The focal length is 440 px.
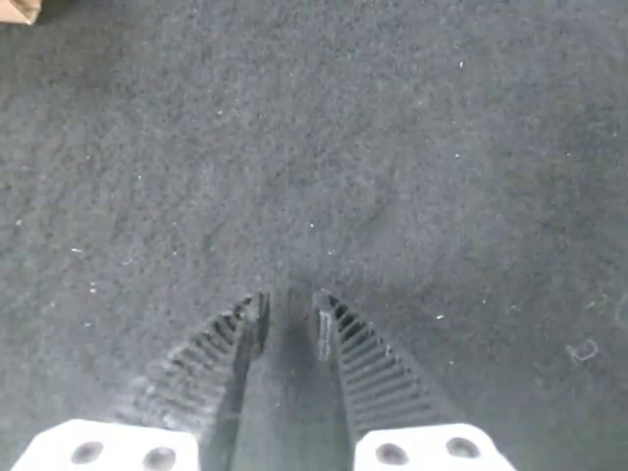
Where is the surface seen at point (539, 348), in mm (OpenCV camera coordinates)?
(72, 37, 140)

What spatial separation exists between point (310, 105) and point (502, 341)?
0.100 meters

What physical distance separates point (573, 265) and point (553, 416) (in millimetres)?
49

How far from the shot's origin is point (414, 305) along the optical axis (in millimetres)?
141

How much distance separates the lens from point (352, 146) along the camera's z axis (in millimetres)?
153

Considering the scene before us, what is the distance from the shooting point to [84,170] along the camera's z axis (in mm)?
146

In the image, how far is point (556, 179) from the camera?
0.505ft

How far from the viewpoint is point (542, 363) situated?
0.139 meters

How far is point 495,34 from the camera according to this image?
15.9cm

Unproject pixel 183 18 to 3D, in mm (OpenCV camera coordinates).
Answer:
(-43, -74, 154)

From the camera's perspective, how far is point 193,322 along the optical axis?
0.450 ft

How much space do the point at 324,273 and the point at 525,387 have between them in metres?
0.071

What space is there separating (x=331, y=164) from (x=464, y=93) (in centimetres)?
5.5

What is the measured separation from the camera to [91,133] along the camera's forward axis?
14.8 cm

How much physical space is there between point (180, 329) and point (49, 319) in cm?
4.1

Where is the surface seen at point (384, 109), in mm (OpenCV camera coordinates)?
(27, -43, 156)

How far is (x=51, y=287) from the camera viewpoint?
141 millimetres

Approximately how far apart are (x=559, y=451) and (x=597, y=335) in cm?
3.9
